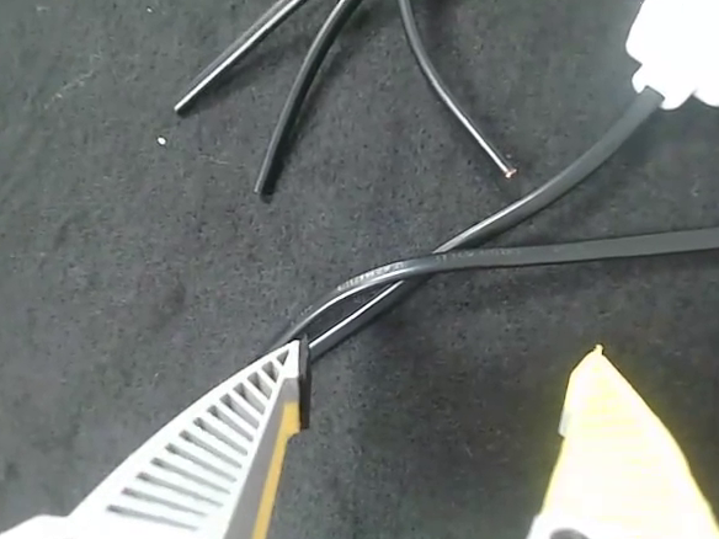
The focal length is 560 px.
Prompt: How far is point (5, 188) from me, looking through this camera? Roughly is fine.
Response: About 17 centimetres.

Prompt: How far is point (410, 150) from me, looking through this camera? Roughly is fine.
Response: About 15 centimetres.

Prompt: How far is point (72, 407) from me, looking through this camera? Roughly is fine.
Response: About 16 centimetres.

Prompt: How far is point (177, 254) from me, looking through this camera? Roughly is fine.
Response: About 16 centimetres.

Prompt: How far is point (484, 321) from me, looking through this camera? Roughly is fine.
Response: About 14 centimetres.

Prompt: How far is point (123, 309) from me, looking through this camera? Roughly is fine.
Response: About 16 centimetres.

